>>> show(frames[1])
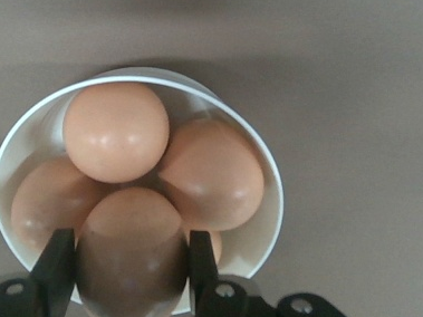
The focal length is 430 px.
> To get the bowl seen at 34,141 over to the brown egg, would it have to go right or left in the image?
right
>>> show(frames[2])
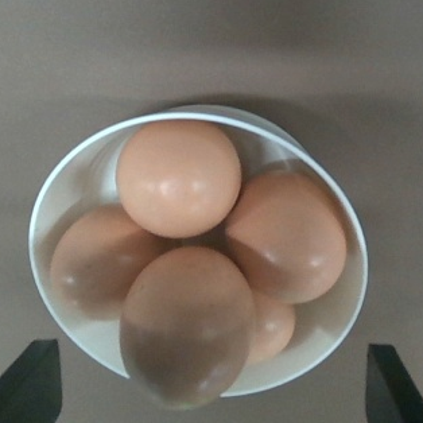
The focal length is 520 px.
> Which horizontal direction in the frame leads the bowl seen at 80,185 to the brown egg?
right
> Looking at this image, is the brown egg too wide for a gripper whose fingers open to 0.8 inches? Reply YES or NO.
YES
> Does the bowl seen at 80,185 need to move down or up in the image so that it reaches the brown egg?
down
